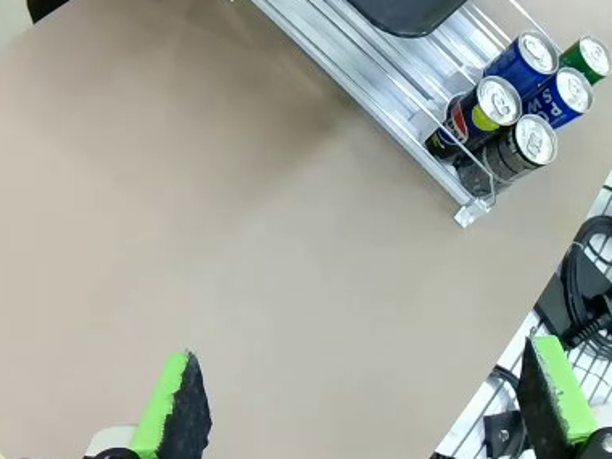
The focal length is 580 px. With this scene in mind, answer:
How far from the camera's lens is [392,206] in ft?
1.989

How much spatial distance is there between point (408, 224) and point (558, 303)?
0.351 metres

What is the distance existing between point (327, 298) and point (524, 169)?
23.1cm

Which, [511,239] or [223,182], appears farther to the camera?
[511,239]

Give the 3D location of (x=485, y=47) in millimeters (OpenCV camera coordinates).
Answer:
(231, -232, 700)

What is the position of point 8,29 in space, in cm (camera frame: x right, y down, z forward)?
(-83.6, -54.6, 141.8)

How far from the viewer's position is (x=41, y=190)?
1.650 ft

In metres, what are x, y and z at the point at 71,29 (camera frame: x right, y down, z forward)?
(-0.245, -0.205, 0.549)

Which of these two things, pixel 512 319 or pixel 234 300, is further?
pixel 512 319

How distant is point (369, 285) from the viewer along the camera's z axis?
22.68 inches

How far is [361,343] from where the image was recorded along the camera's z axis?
559 mm

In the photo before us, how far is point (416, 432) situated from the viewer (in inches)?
21.71

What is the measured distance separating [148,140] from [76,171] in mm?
77

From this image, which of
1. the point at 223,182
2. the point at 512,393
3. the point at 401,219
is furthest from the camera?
the point at 512,393

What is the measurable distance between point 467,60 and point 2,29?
132.7cm

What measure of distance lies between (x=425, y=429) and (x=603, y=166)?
0.436 metres

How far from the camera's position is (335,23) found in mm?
640

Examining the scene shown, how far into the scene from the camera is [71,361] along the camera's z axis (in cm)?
47.5

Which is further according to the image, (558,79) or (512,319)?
(512,319)

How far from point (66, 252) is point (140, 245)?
6.9 centimetres

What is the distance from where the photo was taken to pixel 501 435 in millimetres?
719

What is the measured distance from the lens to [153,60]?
56.8 centimetres

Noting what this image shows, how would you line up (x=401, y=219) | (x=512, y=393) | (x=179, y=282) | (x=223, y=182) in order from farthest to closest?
(x=512, y=393) > (x=401, y=219) > (x=223, y=182) > (x=179, y=282)
